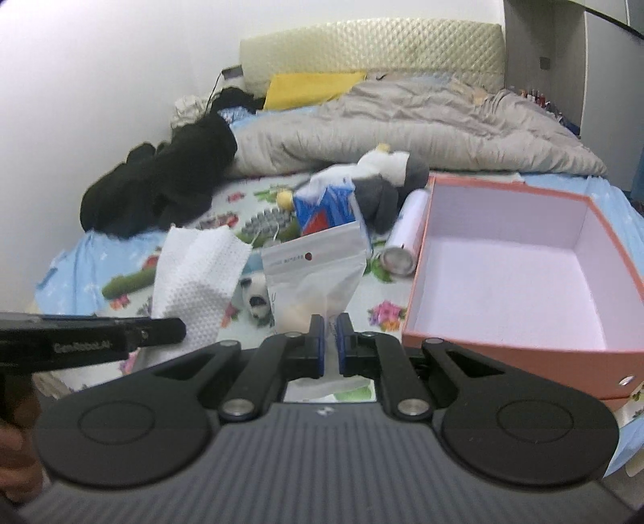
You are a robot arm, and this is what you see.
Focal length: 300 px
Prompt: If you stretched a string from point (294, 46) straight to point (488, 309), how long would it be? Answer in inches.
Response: ~79.3 in

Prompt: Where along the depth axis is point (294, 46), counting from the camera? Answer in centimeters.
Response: ~168.4 cm

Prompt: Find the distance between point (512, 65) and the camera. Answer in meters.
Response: ~1.464 m

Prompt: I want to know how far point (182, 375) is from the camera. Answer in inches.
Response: ~2.8 in

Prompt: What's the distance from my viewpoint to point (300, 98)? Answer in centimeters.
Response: ~164.7 cm

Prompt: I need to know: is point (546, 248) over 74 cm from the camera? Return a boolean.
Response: false

